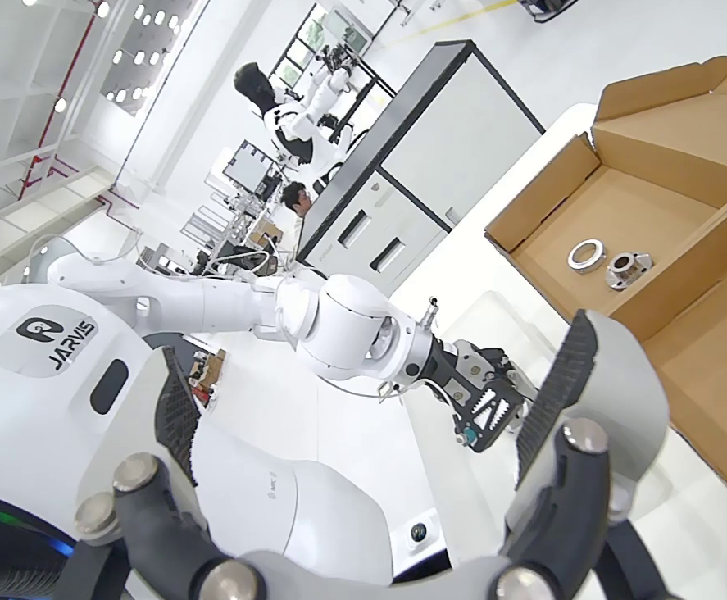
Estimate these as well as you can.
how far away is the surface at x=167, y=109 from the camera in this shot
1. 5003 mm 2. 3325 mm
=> 1
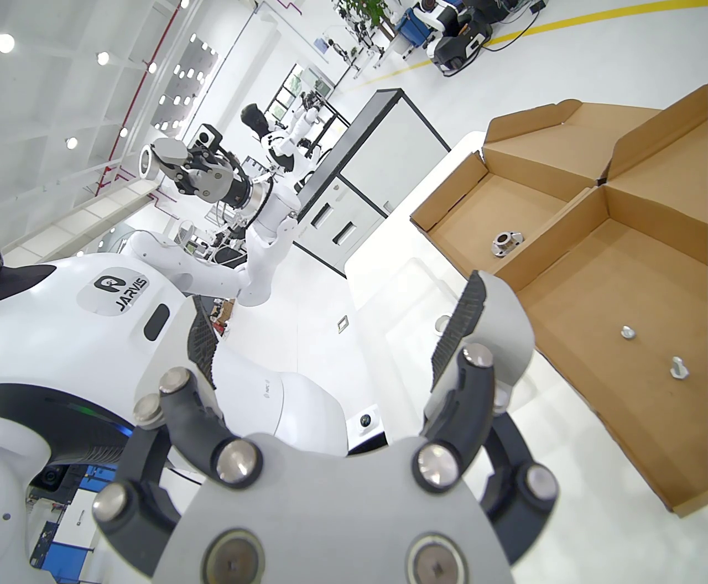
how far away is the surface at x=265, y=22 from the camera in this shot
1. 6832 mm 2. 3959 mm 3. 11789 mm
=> 2
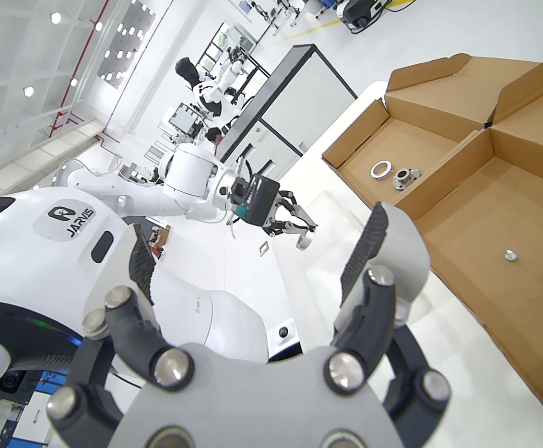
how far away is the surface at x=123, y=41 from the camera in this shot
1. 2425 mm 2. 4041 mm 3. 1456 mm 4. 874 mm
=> 2
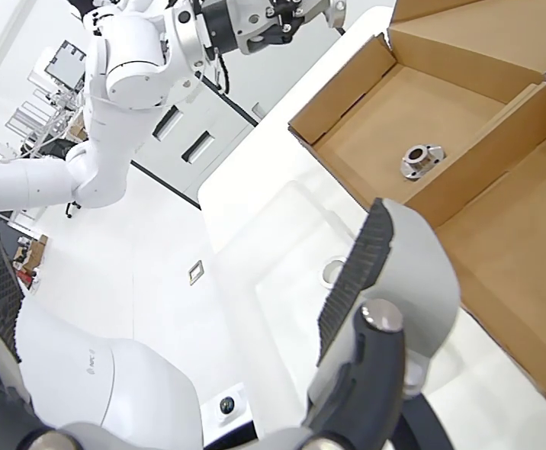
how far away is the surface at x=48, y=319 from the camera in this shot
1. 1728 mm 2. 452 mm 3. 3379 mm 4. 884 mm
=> 2
